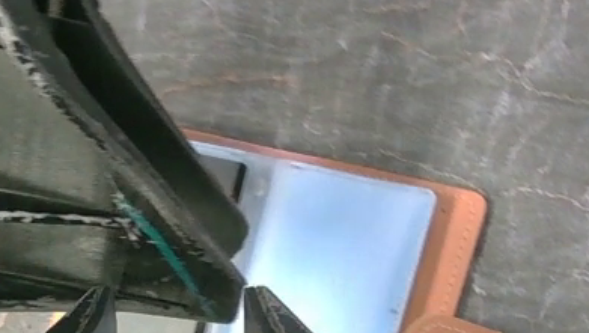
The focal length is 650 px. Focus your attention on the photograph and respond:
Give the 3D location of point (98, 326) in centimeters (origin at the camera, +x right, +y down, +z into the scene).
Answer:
(-3.5, 2.8, 11.1)

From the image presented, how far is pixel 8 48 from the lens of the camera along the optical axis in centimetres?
12.1

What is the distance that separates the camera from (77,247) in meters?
0.148

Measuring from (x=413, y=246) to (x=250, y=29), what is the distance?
0.111 meters

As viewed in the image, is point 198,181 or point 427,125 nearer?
point 198,181

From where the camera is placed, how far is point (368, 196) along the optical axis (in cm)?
22.3

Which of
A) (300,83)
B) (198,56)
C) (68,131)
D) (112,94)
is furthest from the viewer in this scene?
(198,56)

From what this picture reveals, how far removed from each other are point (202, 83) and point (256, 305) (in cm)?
15.9

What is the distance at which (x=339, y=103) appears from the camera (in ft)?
0.804

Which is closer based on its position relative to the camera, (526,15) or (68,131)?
(68,131)

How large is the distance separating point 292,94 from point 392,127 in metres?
0.041

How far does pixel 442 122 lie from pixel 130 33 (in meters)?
0.144

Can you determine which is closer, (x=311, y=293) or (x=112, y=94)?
(x=112, y=94)

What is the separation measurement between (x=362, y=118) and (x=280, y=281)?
2.54 inches

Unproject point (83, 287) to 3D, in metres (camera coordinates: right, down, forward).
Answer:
(-0.051, 0.029, 0.151)

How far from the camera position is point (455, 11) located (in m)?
0.235

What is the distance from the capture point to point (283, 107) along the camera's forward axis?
9.98 inches

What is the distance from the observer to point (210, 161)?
9.88 inches

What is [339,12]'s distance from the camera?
252 mm

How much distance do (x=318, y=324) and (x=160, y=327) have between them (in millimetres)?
67

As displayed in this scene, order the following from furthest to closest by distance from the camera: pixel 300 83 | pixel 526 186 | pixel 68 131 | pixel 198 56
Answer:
pixel 198 56, pixel 300 83, pixel 526 186, pixel 68 131

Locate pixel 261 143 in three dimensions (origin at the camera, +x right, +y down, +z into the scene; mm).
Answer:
(-13, -8, 255)

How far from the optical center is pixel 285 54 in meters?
0.257
